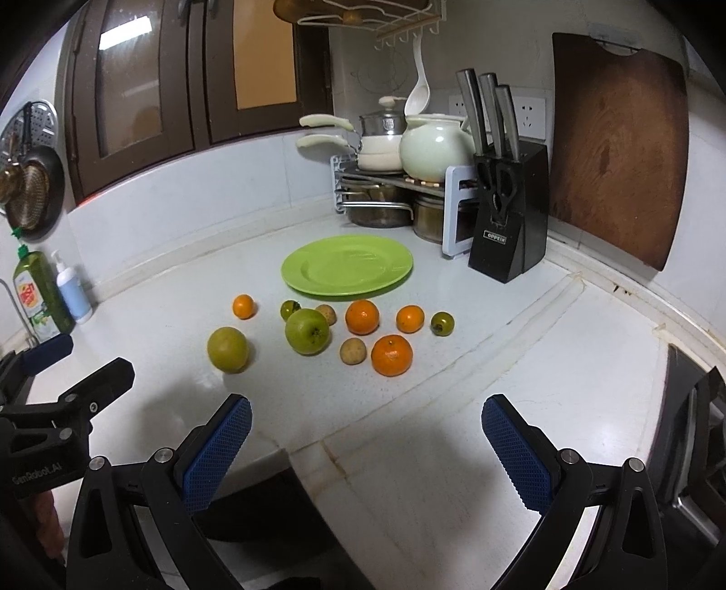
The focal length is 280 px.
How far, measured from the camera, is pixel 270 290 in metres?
0.434

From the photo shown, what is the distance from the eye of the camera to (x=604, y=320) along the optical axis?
1.064 feet

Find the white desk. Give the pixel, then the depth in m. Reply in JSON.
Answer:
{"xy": [522, 345], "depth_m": 0.302}

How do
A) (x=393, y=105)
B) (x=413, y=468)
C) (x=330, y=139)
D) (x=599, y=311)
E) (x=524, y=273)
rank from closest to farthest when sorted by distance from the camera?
(x=413, y=468) < (x=599, y=311) < (x=524, y=273) < (x=393, y=105) < (x=330, y=139)

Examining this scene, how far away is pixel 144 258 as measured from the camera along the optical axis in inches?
20.14

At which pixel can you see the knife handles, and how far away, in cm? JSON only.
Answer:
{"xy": [494, 113], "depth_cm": 26.9}

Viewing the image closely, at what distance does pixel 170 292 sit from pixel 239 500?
434mm

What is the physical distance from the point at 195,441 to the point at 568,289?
0.528 metres

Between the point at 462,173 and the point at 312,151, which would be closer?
the point at 462,173

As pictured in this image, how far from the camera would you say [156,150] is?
45.0 centimetres

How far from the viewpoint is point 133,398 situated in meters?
0.249

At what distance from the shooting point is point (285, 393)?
0.876 ft

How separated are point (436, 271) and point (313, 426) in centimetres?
32.6

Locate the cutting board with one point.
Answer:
(620,150)

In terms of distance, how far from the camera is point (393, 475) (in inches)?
7.65

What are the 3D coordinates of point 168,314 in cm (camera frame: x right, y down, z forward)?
(-34.2, 0.4, 39.4)

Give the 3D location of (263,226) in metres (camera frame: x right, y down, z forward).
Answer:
(-0.262, -0.217, 0.651)

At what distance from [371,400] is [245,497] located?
15.8 centimetres

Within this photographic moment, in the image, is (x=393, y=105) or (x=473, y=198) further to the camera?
(x=393, y=105)

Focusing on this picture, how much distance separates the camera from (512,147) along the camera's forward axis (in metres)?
0.285
